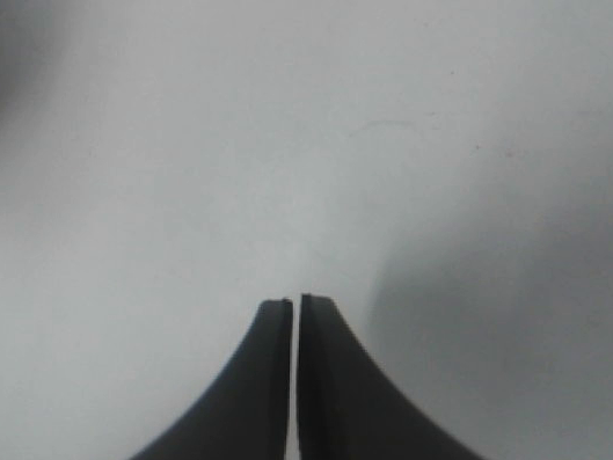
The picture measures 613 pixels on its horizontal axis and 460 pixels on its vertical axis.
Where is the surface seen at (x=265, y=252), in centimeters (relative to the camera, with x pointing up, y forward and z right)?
(-0.7, 17.7, -1.2)

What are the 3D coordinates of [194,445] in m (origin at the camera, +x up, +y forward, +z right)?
(-0.025, 0.070, -0.013)

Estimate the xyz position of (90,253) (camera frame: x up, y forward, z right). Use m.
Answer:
(-0.008, 0.193, -0.072)

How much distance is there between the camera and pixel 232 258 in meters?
0.181

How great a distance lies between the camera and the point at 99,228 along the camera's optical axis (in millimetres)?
192

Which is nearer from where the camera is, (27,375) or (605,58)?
(605,58)

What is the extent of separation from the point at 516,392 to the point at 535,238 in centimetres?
4.2

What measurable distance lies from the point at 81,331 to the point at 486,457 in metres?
0.129

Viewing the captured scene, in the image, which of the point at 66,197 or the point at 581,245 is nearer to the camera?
the point at 581,245

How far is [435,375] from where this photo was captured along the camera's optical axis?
0.549 feet

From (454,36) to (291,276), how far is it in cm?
8.6

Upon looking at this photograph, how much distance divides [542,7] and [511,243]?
0.069 metres

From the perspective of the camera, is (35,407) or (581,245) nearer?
(581,245)

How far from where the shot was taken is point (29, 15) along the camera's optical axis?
0.200 metres

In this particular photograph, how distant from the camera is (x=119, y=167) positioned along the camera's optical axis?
0.192 m

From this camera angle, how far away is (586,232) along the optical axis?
0.161 m

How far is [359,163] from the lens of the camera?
0.173m

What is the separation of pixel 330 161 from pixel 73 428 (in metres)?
0.119

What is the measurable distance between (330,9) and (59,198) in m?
0.110

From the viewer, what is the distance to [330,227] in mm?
174

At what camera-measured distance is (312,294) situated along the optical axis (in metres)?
0.175
